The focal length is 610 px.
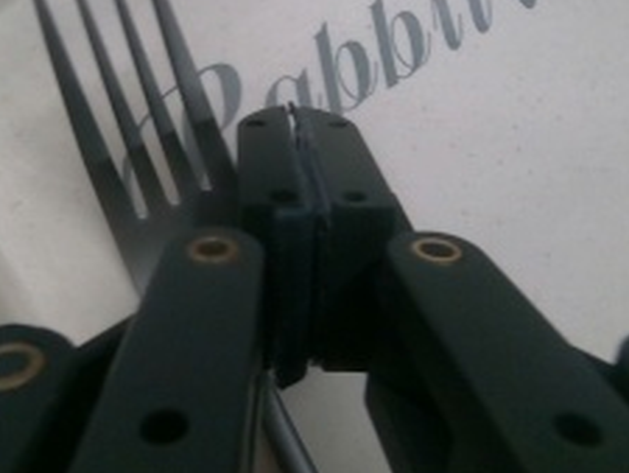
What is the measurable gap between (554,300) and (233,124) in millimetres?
71

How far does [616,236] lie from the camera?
0.423 ft

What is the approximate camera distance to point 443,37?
12.4 cm

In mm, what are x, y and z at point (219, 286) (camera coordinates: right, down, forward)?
(-11, 6, 71)

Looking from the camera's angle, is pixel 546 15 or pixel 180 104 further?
pixel 546 15

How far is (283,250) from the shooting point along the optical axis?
82 millimetres

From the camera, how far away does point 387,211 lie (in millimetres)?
83

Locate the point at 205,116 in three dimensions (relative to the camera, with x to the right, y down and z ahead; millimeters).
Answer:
(-20, -22, 108)

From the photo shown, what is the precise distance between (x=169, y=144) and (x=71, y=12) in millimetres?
30

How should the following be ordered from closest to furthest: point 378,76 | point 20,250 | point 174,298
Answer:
point 174,298, point 20,250, point 378,76

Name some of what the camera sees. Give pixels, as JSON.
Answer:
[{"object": "fork", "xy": [157, 233]}]

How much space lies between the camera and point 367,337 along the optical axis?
0.089m

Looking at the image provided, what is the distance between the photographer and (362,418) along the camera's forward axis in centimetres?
11.0

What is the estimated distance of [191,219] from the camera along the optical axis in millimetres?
98

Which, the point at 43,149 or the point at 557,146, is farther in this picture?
the point at 557,146

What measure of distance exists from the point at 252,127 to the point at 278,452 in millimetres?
54

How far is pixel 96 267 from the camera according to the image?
0.331 feet

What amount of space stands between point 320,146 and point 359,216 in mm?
17
